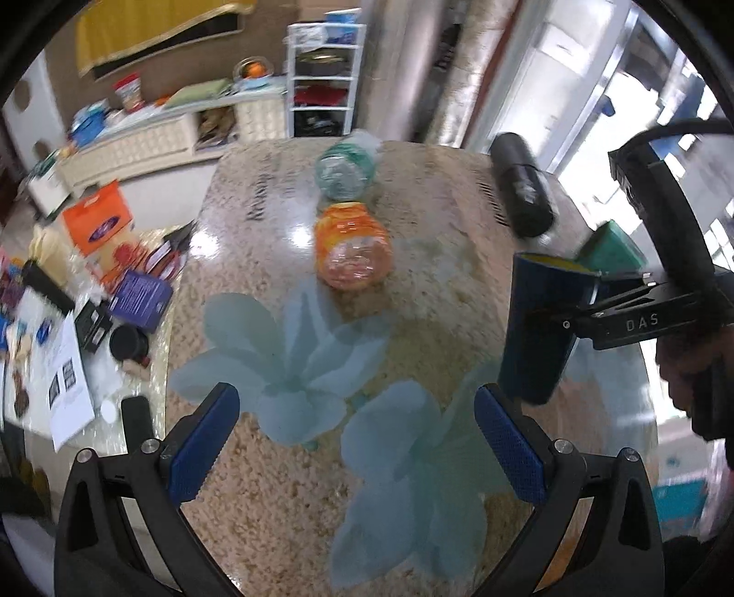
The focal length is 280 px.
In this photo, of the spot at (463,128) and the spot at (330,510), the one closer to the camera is the spot at (330,510).
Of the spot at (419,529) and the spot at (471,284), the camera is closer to the spot at (419,529).
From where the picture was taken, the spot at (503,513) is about eighteen centimetres away.
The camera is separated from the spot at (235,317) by twenty-four centimetres.
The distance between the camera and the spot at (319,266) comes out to twenty-three centimetres.
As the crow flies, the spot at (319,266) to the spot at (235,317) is nine centimetres.
